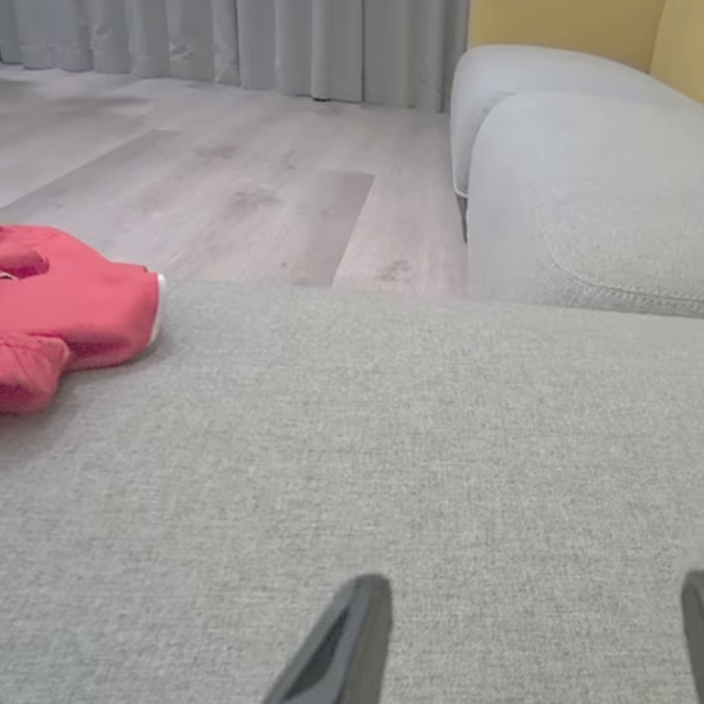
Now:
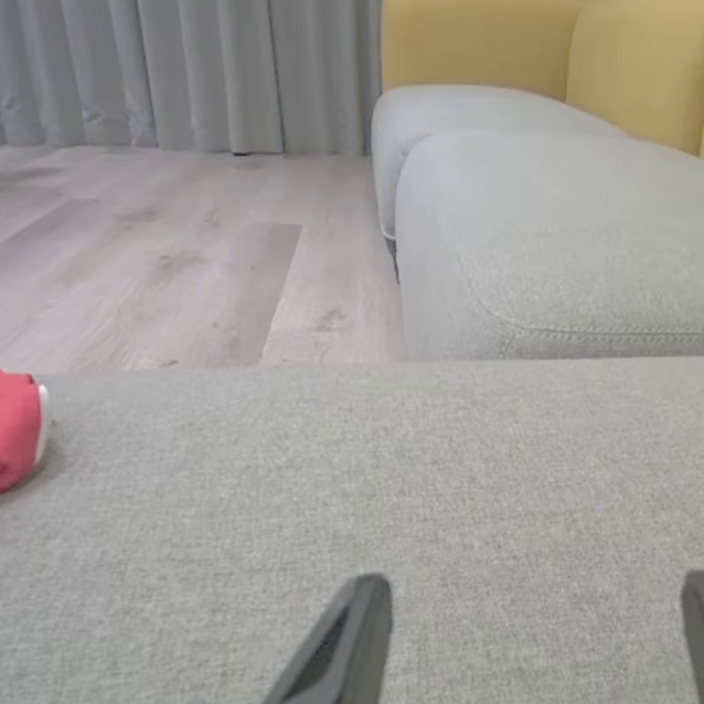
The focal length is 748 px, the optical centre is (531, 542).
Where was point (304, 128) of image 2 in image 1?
[384, 80]
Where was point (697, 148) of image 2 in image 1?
out of view
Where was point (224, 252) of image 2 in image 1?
[298, 194]
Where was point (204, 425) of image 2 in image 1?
[298, 330]
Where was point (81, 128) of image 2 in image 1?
[167, 60]
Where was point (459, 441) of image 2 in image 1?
[530, 366]
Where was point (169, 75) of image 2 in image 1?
[258, 14]
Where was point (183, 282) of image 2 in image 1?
[255, 220]
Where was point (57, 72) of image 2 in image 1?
[148, 2]
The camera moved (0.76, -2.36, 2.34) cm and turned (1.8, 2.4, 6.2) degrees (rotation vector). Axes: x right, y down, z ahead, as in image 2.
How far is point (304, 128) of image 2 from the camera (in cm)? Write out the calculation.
In image 1: (384, 80)
Lens distortion: too large to triangulate
Estimated depth: about 321.3 cm
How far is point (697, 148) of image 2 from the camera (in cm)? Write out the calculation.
In image 1: out of view, so can't triangulate
Estimated depth: about 155.3 cm
